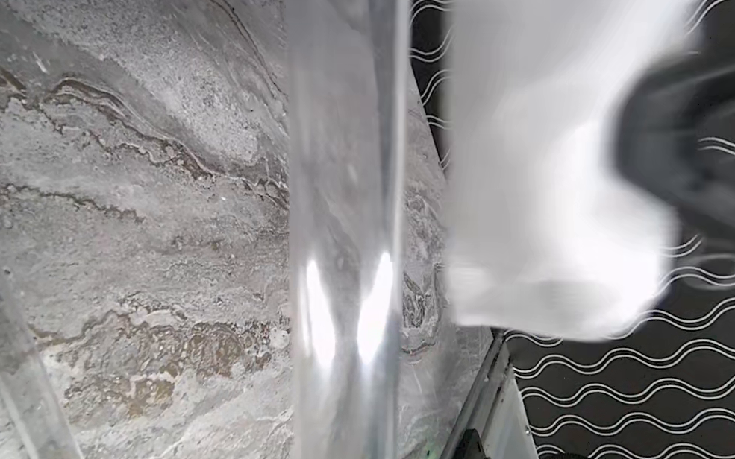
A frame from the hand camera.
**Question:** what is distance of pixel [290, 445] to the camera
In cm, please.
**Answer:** 27.4 centimetres

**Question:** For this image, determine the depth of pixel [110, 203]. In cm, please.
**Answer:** 21.7 centimetres

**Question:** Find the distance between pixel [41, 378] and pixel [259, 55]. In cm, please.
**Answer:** 23.6 centimetres

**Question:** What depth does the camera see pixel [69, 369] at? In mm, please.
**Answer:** 183 millimetres

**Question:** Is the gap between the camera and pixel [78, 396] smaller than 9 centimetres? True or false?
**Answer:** false

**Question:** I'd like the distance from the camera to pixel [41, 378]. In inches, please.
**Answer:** 6.8 inches

